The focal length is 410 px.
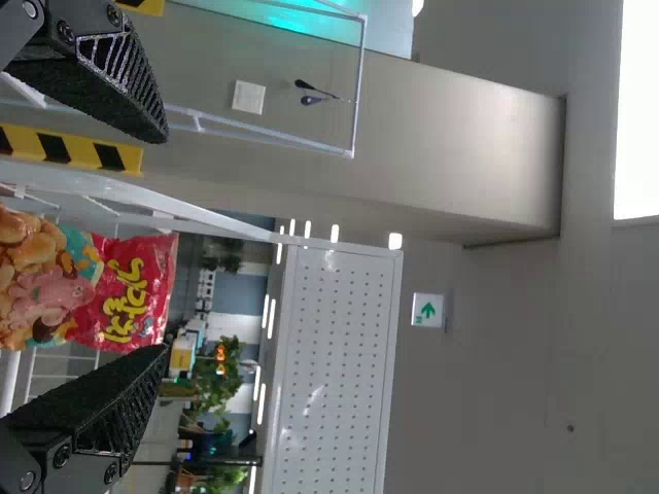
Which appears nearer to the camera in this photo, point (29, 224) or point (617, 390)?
point (29, 224)

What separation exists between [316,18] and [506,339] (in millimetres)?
1884

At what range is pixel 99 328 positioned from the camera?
0.488 m

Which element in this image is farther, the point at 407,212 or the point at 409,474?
the point at 409,474

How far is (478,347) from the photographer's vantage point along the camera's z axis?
240.6 centimetres

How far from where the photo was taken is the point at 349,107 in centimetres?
173.7

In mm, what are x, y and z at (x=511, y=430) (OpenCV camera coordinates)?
(947, 976, 2080)

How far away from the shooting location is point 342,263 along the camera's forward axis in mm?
639

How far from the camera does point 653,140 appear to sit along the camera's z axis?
5.248ft

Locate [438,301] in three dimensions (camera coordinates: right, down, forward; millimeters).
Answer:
(751, 399, 2777)

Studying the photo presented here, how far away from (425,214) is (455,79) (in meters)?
0.644

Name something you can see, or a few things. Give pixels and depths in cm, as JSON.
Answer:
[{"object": "red bag", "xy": [129, 293], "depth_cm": 49.3}]

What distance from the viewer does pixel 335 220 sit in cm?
222.1

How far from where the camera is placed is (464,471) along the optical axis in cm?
235.0

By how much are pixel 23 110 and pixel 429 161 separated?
160.2 cm

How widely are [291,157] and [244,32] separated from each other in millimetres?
559

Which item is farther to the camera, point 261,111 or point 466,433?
point 466,433

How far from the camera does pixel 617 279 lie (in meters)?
1.660
